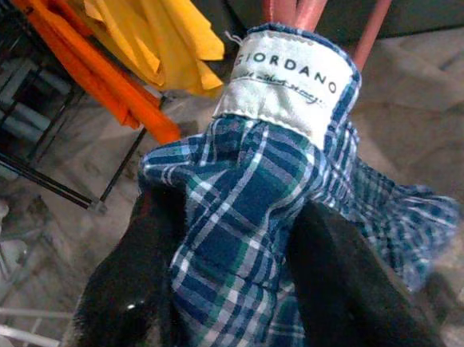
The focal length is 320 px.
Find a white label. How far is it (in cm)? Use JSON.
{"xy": [289, 81], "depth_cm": 9.1}
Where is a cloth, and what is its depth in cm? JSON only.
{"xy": [57, 23], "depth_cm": 65.8}
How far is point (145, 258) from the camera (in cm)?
6.3
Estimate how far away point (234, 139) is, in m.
0.090
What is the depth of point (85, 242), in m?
1.109
